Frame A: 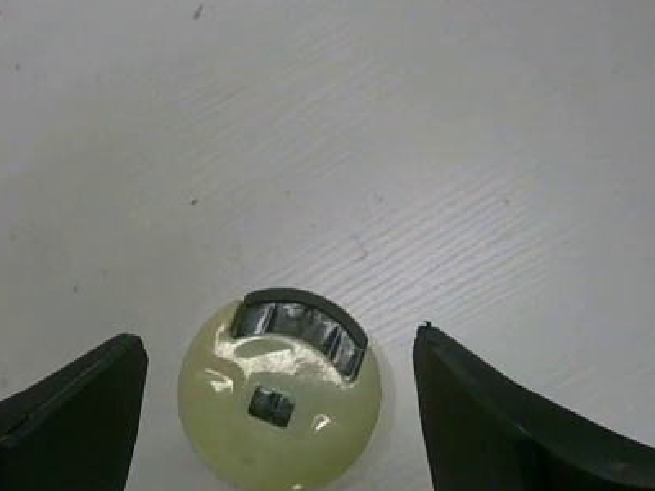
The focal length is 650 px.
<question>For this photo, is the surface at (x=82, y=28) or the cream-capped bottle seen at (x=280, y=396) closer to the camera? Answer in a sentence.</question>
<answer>Comparing the surface at (x=82, y=28) with the cream-capped bottle seen at (x=280, y=396), the nearer to the camera is the cream-capped bottle seen at (x=280, y=396).</answer>
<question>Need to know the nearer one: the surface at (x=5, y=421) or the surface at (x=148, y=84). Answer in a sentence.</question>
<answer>Looking at the surface at (x=5, y=421) and the surface at (x=148, y=84), what sits nearer the lens is the surface at (x=5, y=421).</answer>
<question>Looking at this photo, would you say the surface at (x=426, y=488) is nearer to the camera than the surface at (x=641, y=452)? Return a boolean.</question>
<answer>false</answer>
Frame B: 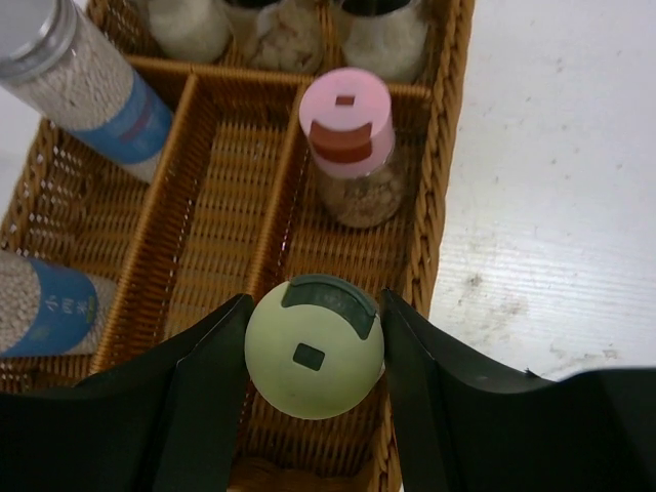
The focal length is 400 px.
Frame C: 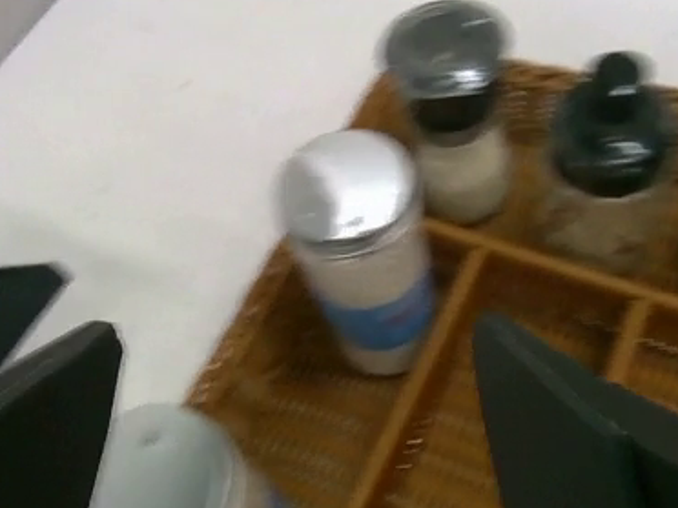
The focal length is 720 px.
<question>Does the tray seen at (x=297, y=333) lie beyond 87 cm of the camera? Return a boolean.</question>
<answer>false</answer>
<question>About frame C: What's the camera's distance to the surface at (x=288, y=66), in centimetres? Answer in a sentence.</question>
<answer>The depth of the surface at (x=288, y=66) is 56.8 cm.</answer>
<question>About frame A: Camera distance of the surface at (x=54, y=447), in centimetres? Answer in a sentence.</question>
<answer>The distance between the lens and the surface at (x=54, y=447) is 9.2 cm.</answer>
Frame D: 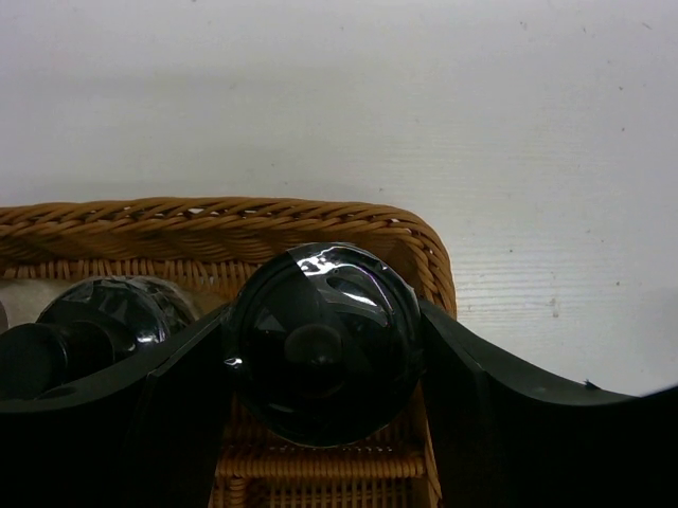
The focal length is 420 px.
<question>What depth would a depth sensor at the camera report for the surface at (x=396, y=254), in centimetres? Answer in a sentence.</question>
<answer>The scene depth at the surface at (x=396, y=254) is 22.8 cm.</answer>
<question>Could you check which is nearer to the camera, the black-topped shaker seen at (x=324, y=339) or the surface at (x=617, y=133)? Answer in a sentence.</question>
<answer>Of the black-topped shaker seen at (x=324, y=339) and the surface at (x=617, y=133), the camera is closer to the black-topped shaker seen at (x=324, y=339).</answer>
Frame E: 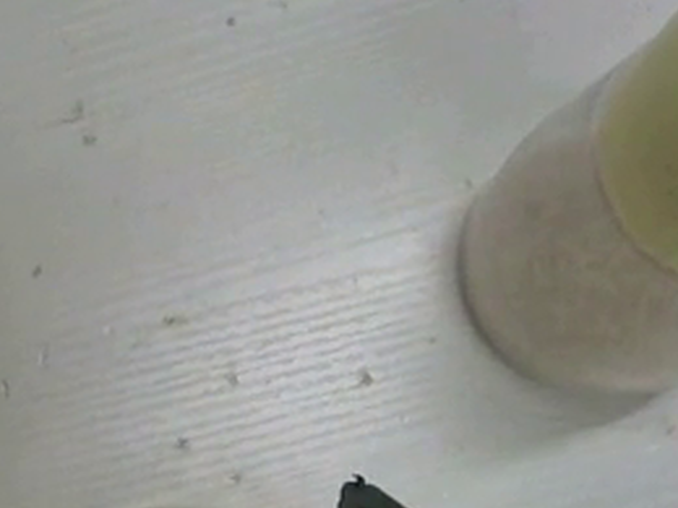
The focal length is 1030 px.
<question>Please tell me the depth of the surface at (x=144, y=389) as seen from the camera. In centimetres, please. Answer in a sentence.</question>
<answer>In camera coordinates, the surface at (x=144, y=389) has a depth of 23.7 cm.</answer>
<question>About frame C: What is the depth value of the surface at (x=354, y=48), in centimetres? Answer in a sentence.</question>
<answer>From the lens, the surface at (x=354, y=48) is about 56.4 cm away.</answer>
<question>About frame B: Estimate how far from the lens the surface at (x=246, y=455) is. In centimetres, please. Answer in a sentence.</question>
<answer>Measured from the camera, the surface at (x=246, y=455) is 27.1 cm away.</answer>
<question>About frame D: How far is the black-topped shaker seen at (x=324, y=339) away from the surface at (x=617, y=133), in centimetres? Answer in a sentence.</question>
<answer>The distance separating the black-topped shaker seen at (x=324, y=339) and the surface at (x=617, y=133) is roughly 28.2 cm.</answer>
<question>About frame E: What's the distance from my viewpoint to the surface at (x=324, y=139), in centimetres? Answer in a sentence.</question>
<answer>The range from the camera to the surface at (x=324, y=139) is 25.9 cm.</answer>
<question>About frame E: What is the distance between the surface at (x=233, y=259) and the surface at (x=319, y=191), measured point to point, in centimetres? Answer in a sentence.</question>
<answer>Measured point to point, the surface at (x=233, y=259) and the surface at (x=319, y=191) are 2.7 cm apart.</answer>
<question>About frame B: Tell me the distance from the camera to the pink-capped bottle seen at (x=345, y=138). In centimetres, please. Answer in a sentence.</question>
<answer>The range from the camera to the pink-capped bottle seen at (x=345, y=138) is 19.6 cm.</answer>
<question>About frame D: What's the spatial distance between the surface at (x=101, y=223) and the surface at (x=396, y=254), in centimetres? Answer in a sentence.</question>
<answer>Between the surface at (x=101, y=223) and the surface at (x=396, y=254), the distance is 15.8 cm.</answer>
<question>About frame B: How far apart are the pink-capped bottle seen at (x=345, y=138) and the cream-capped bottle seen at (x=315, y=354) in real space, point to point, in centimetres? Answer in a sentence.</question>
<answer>Going straight from the pink-capped bottle seen at (x=345, y=138) to the cream-capped bottle seen at (x=315, y=354) covers 11.6 cm.</answer>
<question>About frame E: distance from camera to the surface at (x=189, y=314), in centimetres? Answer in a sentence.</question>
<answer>The picture puts the surface at (x=189, y=314) at a depth of 24.4 cm.</answer>
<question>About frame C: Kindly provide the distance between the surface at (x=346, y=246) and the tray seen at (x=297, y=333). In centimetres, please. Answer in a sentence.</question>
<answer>A string stretched from the surface at (x=346, y=246) to the tray seen at (x=297, y=333) would measure 14.7 cm.</answer>
